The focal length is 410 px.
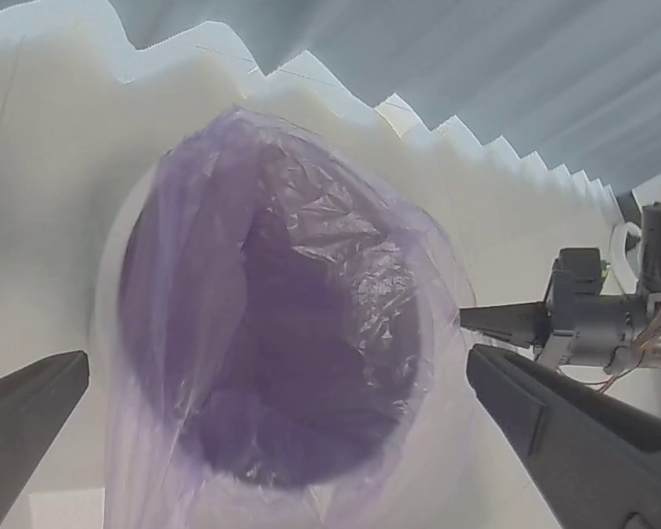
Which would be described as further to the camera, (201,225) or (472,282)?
(472,282)

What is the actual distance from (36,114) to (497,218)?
0.926 metres

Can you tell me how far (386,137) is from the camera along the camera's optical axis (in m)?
0.761

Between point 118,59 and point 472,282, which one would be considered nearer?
point 118,59

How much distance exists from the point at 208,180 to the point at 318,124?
0.488 meters

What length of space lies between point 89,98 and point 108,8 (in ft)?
0.552

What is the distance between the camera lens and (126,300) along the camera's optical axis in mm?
184

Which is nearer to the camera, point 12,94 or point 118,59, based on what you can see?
point 12,94

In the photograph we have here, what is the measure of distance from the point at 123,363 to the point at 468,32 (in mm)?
609

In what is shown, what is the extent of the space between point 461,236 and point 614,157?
33.36 inches

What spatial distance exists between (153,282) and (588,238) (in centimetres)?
151.1

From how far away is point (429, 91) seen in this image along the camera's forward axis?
0.743 metres

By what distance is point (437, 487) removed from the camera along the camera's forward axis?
23.67 inches

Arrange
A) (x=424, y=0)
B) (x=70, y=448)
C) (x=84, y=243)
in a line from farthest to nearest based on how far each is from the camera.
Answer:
(x=424, y=0) > (x=84, y=243) > (x=70, y=448)

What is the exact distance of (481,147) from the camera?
1.004 m

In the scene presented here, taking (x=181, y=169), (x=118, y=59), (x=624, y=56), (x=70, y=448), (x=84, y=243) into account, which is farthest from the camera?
(x=624, y=56)

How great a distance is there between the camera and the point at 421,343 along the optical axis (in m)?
0.306

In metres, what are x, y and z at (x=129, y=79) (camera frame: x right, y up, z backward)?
(-0.263, 0.234, -0.451)

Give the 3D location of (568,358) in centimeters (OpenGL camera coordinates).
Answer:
(17.9, -7.7, -29.7)

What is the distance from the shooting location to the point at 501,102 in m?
0.836

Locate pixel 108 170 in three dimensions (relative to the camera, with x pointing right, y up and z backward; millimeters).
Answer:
(-253, 99, -411)

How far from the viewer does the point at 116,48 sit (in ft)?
1.461

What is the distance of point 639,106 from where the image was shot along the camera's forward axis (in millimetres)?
901
